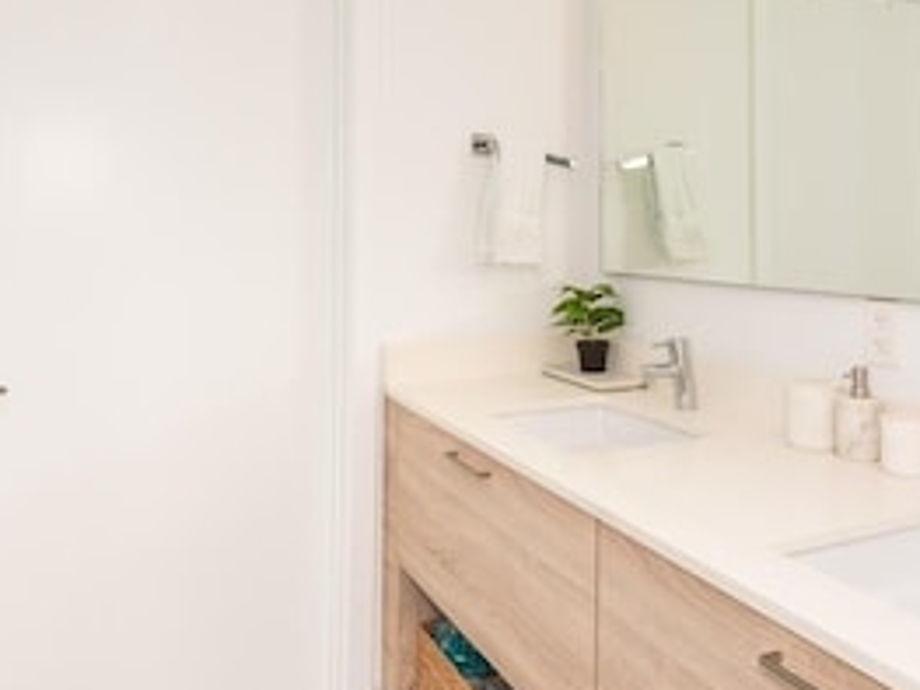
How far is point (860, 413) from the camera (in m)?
1.496
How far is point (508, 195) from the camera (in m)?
2.234
